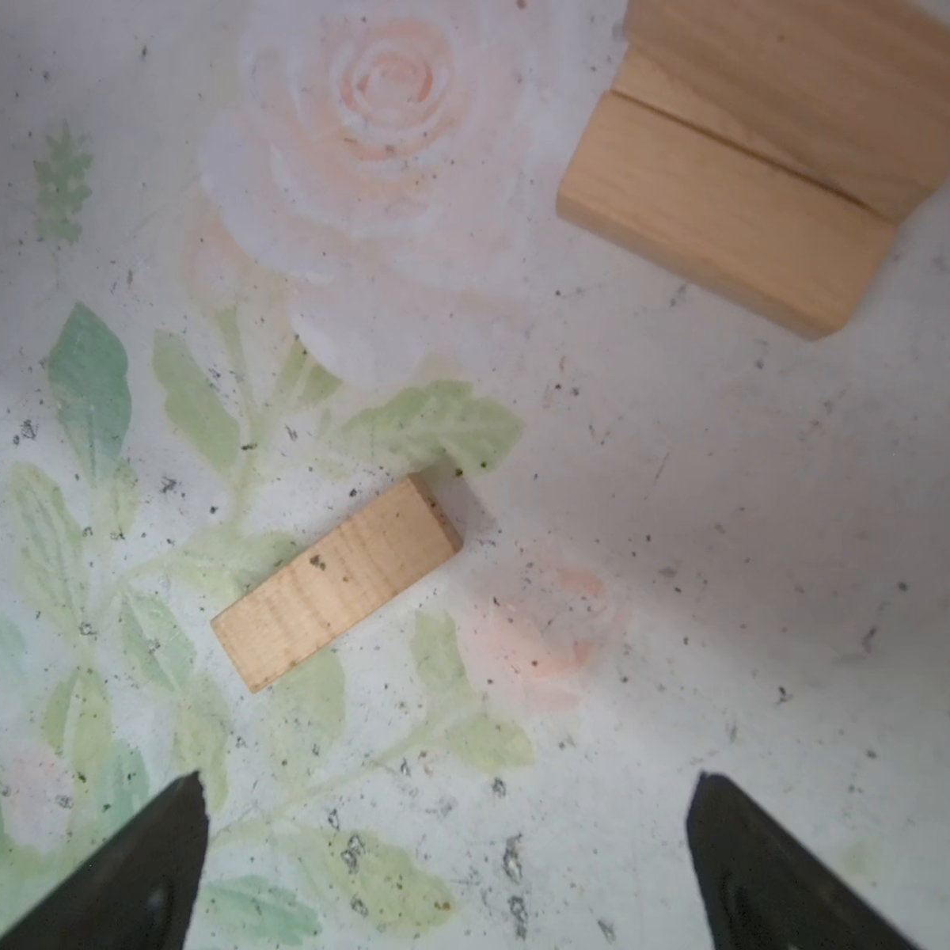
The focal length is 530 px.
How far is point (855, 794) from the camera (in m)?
0.146
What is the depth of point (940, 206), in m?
0.131
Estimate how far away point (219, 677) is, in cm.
17.6
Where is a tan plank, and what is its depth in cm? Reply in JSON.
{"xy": [397, 539], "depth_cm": 14.7}
